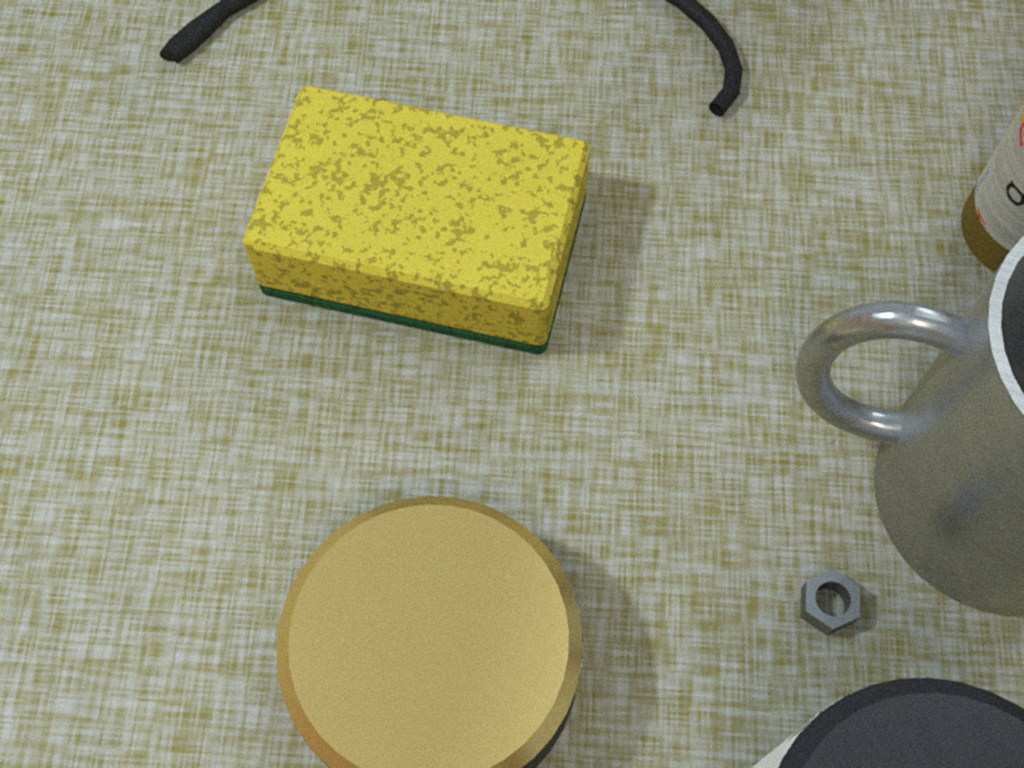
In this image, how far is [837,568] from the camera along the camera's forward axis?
0.394 m

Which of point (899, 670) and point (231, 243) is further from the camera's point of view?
point (231, 243)

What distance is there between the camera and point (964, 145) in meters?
0.458

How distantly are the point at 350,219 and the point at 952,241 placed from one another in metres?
0.207

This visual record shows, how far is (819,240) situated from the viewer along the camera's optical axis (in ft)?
1.449

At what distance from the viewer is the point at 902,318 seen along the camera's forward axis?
12.79 inches

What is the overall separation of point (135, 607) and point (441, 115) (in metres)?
0.185

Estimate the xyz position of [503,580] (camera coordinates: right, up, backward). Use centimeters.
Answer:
(-0.2, -5.5, -35.6)

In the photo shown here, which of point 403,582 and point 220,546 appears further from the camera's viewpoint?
point 220,546

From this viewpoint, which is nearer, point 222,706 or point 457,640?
point 457,640

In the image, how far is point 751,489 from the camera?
1.326 feet

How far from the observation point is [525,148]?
0.416 metres

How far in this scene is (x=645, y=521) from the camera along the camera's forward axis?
0.400 meters

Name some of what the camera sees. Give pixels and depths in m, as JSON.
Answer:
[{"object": "mug", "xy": [944, 436], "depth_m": 0.340}, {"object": "sponge", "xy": [419, 218], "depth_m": 0.405}]

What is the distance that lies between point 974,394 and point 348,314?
0.206 m

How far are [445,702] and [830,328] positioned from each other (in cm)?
14.4

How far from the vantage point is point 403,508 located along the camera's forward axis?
365 millimetres

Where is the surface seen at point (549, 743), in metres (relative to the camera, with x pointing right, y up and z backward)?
(0.010, -0.098, -0.348)
